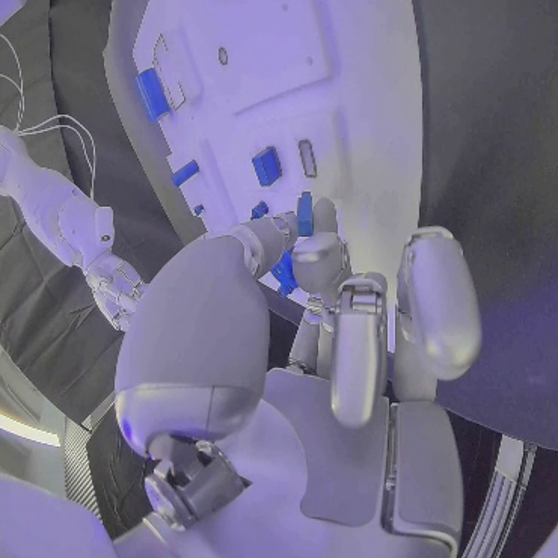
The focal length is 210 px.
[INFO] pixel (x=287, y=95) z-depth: 123 mm
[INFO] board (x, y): (x=278, y=29)
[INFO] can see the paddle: No
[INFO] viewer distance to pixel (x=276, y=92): 119 mm
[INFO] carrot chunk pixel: Not in frame
